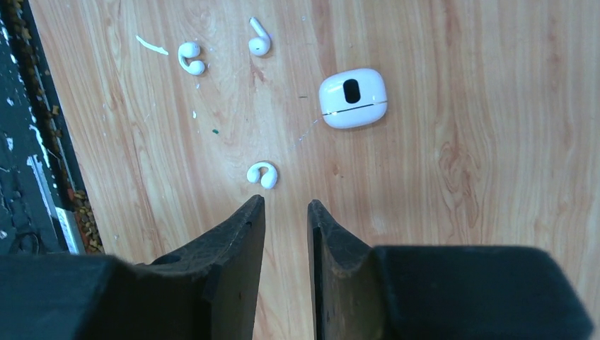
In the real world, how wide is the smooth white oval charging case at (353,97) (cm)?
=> Approx. 5.2 centimetres
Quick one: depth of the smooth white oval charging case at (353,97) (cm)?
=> Approx. 24.0 centimetres
